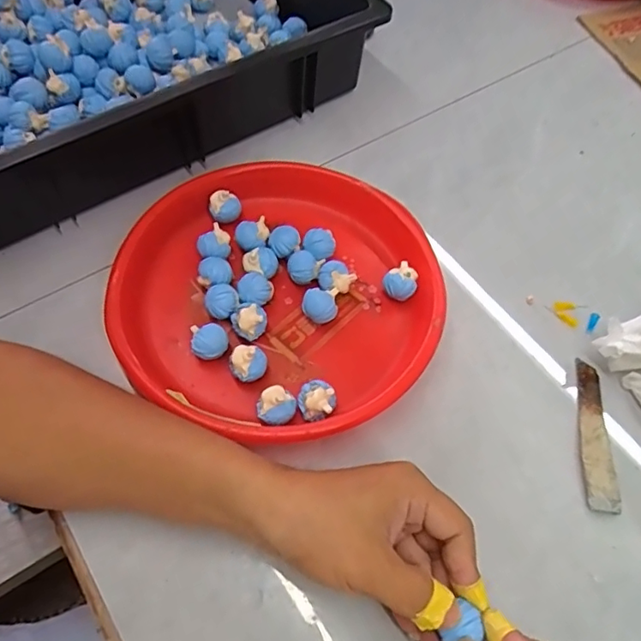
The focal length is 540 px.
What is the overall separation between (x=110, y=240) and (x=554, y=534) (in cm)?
41.9

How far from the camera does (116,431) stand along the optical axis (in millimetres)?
324

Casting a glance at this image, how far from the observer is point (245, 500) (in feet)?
1.01

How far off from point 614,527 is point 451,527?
0.475 ft

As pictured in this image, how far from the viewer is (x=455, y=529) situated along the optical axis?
1.017 feet

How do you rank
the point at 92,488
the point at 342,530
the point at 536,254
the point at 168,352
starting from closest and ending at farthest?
the point at 342,530, the point at 92,488, the point at 168,352, the point at 536,254

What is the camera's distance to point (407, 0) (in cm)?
66.9

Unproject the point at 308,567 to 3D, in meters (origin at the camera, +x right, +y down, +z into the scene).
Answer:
(-0.006, 0.133, 0.292)

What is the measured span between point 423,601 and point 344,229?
30.4 cm

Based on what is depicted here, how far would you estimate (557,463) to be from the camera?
1.304 ft

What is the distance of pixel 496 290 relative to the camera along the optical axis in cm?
47.3

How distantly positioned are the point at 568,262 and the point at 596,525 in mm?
226

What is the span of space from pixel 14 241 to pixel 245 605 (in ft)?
1.14

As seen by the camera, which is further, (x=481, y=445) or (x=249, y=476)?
(x=481, y=445)

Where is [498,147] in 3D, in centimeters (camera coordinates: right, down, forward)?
(18.0, -17.5, 55.0)

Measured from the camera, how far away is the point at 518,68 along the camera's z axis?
622 millimetres

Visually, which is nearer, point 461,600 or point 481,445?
point 461,600

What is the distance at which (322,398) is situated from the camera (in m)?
0.38

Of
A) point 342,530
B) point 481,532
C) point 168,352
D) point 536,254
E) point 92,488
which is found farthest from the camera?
point 536,254

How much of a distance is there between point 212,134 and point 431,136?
0.22 meters

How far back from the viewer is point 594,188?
0.54m

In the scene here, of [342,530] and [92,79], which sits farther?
[92,79]

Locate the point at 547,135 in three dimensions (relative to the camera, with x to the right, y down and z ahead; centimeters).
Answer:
(23.6, -19.3, 56.6)
